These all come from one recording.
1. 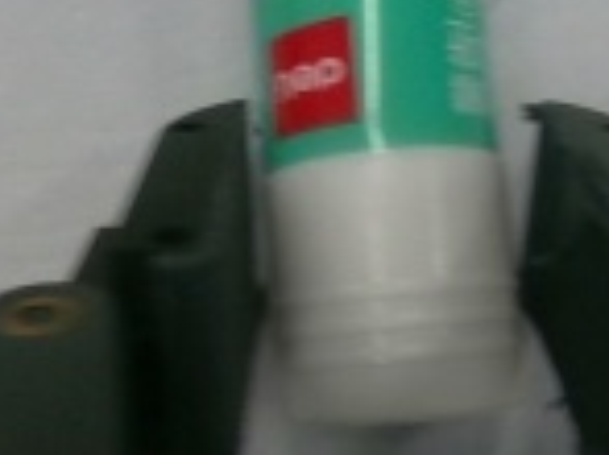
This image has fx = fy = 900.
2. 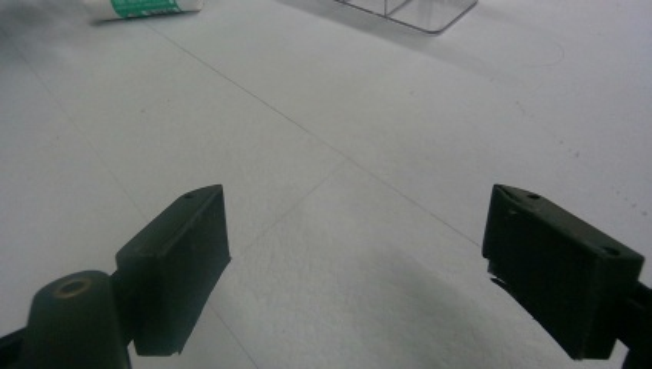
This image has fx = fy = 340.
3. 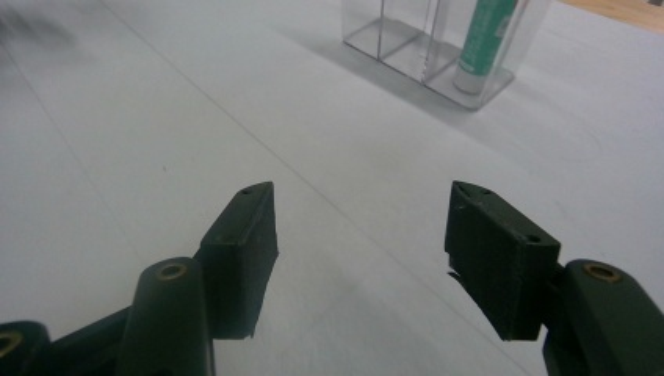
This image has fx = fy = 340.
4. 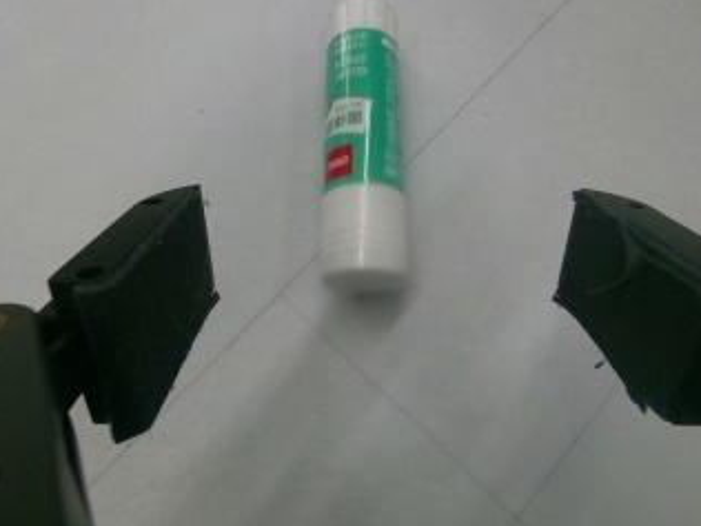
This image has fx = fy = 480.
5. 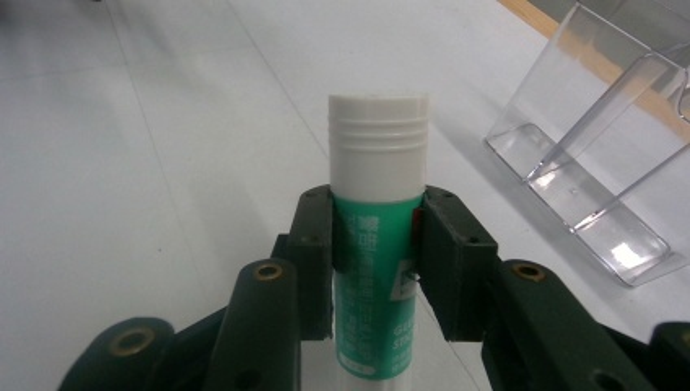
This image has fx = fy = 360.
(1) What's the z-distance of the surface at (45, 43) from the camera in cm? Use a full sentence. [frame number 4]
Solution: Looking through the camera, the surface at (45, 43) is about 19.7 cm away.
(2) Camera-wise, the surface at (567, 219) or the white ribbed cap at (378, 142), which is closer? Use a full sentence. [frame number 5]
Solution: Measured from the camera, the closer of the surface at (567, 219) and the white ribbed cap at (378, 142) is the white ribbed cap at (378, 142).
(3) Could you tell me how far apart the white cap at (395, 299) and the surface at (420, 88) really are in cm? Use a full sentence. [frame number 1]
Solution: The distance separating the white cap at (395, 299) and the surface at (420, 88) is roughly 2.0 cm.
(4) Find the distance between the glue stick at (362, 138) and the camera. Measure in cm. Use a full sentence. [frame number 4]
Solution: The glue stick at (362, 138) appears at a camera distance of 14.0 cm.
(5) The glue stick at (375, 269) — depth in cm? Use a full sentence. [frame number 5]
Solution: From the lens, the glue stick at (375, 269) is about 8.9 cm away.
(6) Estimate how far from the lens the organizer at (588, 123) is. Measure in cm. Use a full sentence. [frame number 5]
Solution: The depth of the organizer at (588, 123) is 18.9 cm.
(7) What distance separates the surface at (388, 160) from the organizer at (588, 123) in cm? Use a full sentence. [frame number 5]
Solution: In the real scene, the surface at (388, 160) and the organizer at (588, 123) are separated by 16.4 cm, point to point.
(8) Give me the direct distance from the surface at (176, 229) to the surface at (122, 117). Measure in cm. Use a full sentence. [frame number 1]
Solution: The actual distance between the surface at (176, 229) and the surface at (122, 117) is close to 3.9 cm.
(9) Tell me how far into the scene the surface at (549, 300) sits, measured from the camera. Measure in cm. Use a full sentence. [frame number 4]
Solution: The camera sees the surface at (549, 300) at a depth of 14.4 cm.
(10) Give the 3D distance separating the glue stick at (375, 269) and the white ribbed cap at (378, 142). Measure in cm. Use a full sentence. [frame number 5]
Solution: In the real scene, the glue stick at (375, 269) and the white ribbed cap at (378, 142) are separated by 3.2 cm, point to point.
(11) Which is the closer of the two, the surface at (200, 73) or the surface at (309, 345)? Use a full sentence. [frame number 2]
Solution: Between the surface at (200, 73) and the surface at (309, 345), the one more in the foreground is the surface at (309, 345).
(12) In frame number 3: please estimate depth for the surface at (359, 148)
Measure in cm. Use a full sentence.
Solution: The distance from the camera to the surface at (359, 148) is 21.1 cm.
